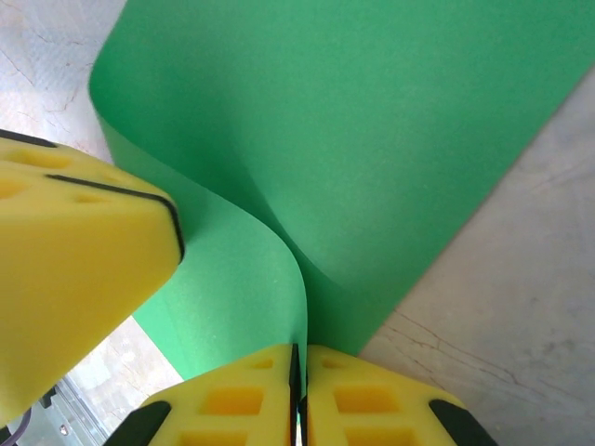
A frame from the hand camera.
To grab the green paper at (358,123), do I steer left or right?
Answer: Right.
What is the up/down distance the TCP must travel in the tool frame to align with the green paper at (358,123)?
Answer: 6.0 cm up.
